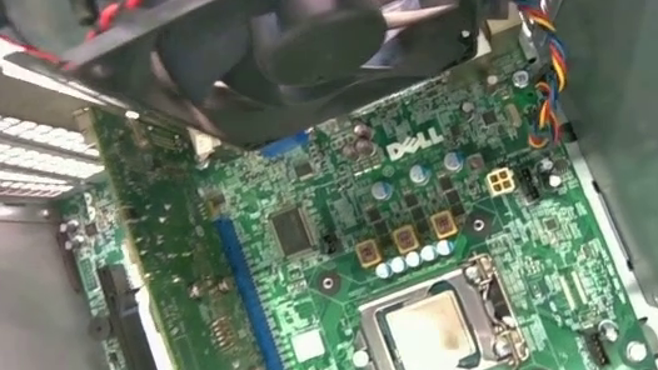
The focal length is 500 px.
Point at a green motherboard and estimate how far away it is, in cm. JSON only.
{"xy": [397, 266], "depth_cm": 22.3}
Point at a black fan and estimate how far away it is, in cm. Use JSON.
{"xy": [294, 29], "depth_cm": 12.0}
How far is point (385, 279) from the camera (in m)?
0.229
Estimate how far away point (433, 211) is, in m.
0.229
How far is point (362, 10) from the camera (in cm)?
12.4
